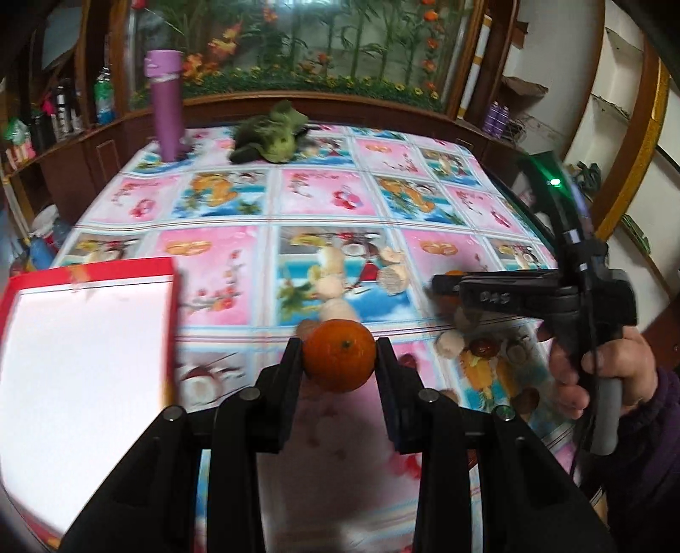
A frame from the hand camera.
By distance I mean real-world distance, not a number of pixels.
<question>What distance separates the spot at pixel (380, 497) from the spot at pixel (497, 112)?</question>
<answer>Best guess: 169.3 cm.</answer>
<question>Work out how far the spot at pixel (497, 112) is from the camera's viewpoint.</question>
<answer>The camera is 105.1 cm from the spot at pixel (497, 112).</answer>
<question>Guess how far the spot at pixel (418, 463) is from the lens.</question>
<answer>Depth: 14.2 cm.</answer>
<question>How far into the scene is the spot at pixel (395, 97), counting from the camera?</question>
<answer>The spot at pixel (395, 97) sits about 110.7 cm away.</answer>
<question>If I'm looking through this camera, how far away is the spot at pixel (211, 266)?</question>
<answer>Roughly 23.2 cm.</answer>
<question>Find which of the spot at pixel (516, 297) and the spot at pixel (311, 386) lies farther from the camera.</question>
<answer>It would be the spot at pixel (311, 386).</answer>
